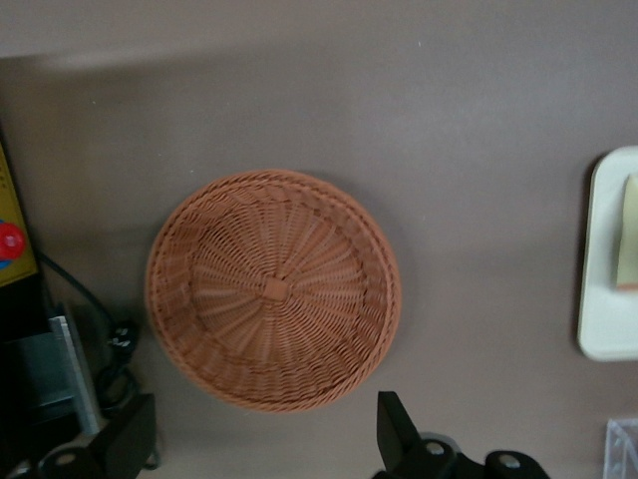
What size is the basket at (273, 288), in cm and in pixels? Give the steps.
Real size ≈ 28.9 cm
Edges: (146, 290), (400, 290)
Size in the image = 400 − 146 = 254 px
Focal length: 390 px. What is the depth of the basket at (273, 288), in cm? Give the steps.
Depth = focal length × real size ÷ size in the image = 390 × 28.9 ÷ 254 = 44.4 cm
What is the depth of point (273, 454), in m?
0.546
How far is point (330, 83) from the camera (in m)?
0.443
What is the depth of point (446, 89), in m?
0.441
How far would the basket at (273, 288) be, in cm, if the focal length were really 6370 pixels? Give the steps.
Depth = focal length × real size ÷ size in the image = 6370 × 28.9 ÷ 254 = 724.8 cm
